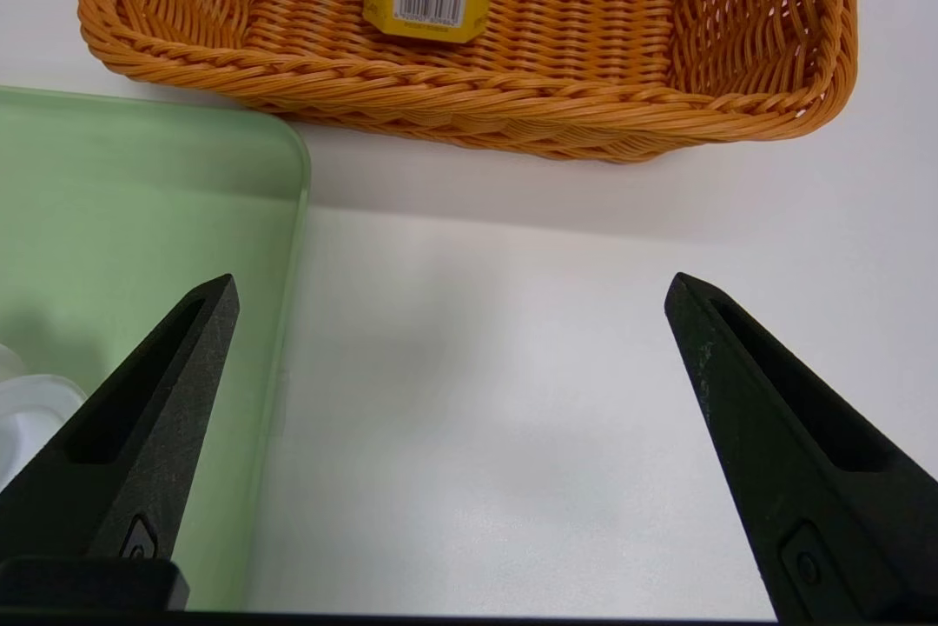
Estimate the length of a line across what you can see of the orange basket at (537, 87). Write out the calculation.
True size ≈ 26.4 cm
Opposite edges: (144, 81), (855, 81)
Size in pixels = 855 - 144 = 711 px
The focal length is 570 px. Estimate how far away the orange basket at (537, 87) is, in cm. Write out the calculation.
Depth = focal length × true size / size in pixels = 570 × 26.4 / 711 = 21.2 cm
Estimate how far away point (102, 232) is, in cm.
28.6
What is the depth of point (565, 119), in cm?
20.8
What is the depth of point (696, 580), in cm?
24.5
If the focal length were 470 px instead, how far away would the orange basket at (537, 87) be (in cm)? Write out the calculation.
Depth = focal length × true size / size in pixels = 470 × 26.4 / 711 = 17.5 cm
